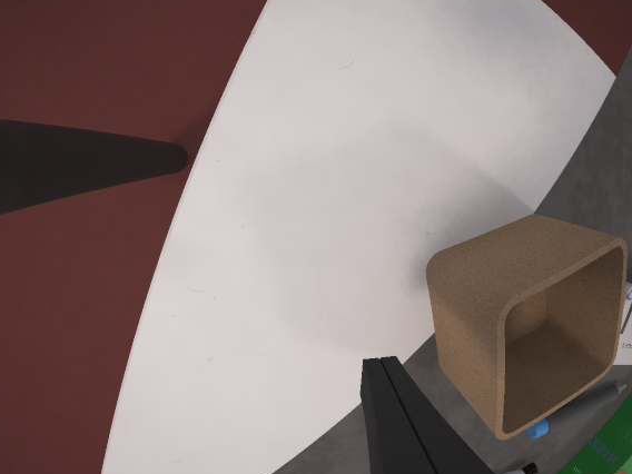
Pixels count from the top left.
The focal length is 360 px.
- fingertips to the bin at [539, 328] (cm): 15.1
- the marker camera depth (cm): 21.2
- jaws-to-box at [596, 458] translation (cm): right 29.5, down 19.3, forward 4.0
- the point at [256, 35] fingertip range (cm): 16.0
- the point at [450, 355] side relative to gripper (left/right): right
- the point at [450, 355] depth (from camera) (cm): 17.8
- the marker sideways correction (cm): right 21.5
